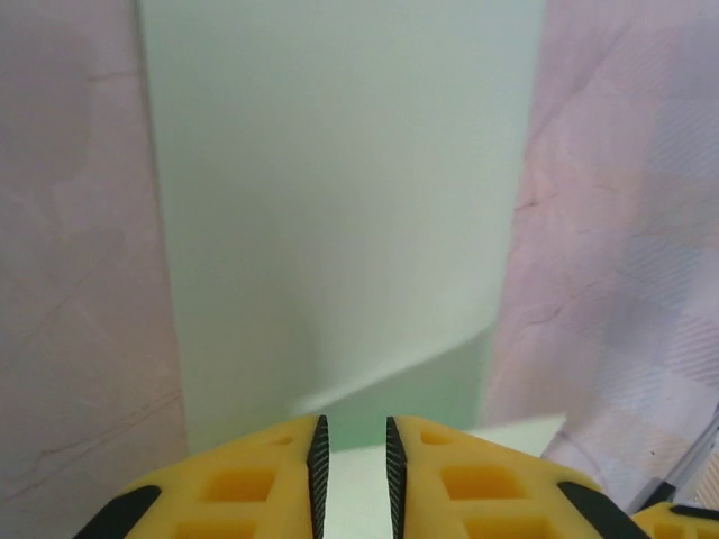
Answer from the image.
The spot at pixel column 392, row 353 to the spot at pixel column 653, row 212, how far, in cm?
16.5
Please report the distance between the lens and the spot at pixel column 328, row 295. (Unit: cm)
9.5
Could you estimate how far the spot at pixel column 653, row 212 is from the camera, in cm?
20.4
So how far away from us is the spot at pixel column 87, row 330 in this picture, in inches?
2.6
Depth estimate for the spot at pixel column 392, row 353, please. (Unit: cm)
11.4
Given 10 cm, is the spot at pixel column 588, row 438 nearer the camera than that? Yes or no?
no
